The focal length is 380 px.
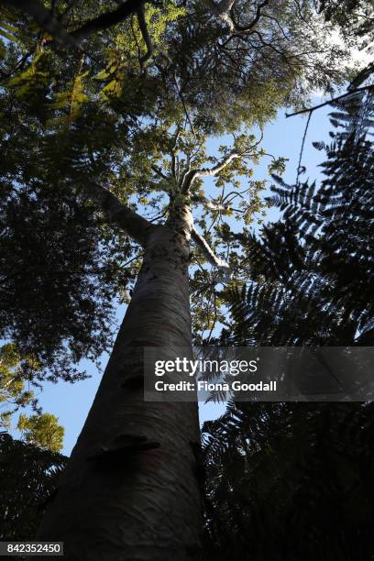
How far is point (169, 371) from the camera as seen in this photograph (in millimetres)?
1844

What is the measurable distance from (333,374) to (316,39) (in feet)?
31.5

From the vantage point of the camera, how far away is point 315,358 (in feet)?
6.21

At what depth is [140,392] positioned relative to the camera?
1628 millimetres

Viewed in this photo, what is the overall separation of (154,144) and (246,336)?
15.5 ft

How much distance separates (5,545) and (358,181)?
8.68 ft

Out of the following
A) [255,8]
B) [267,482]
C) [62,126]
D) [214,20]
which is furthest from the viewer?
[255,8]

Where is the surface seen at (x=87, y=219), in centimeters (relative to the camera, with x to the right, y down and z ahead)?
(-165, -101, 632)

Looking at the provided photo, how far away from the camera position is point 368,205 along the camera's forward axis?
1.71 metres

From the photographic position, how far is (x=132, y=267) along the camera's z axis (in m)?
7.96

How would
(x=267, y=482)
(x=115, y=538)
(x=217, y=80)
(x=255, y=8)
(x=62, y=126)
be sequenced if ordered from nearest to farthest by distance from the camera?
(x=115, y=538), (x=267, y=482), (x=62, y=126), (x=217, y=80), (x=255, y=8)

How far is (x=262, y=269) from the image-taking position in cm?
195

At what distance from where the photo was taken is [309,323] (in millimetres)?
2002

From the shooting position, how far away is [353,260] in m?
1.64

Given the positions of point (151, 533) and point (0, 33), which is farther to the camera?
point (0, 33)

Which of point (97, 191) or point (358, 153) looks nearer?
point (358, 153)

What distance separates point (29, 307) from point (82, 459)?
496 centimetres

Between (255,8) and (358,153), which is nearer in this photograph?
(358,153)

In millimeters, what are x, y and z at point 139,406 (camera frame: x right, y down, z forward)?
(-192, 512, 1546)

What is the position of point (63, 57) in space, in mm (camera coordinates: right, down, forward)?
(-667, -1208, 2059)

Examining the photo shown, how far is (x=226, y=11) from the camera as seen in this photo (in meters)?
4.66

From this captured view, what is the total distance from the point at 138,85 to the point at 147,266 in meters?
1.72

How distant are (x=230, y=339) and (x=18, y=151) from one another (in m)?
4.53
